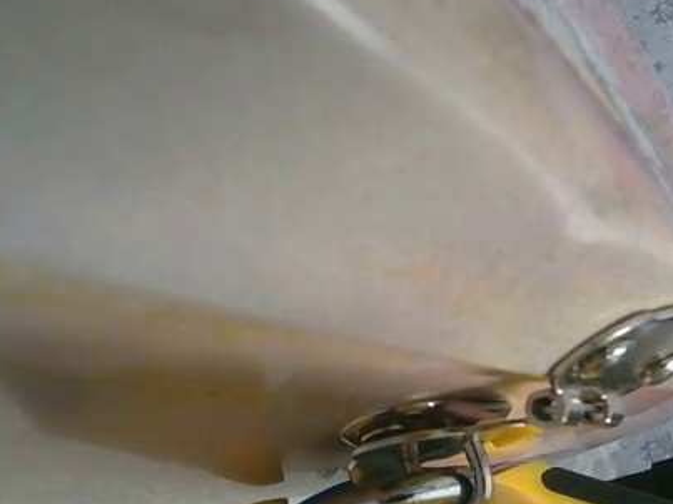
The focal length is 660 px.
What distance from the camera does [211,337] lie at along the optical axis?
61mm

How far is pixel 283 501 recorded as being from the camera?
8.8 cm

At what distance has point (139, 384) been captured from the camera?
0.07 m

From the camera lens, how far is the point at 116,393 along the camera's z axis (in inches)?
2.61

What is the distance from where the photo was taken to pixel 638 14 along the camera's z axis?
0.70 metres

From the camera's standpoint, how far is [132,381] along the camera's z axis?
6.5 cm

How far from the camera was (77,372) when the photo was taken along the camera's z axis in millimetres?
62
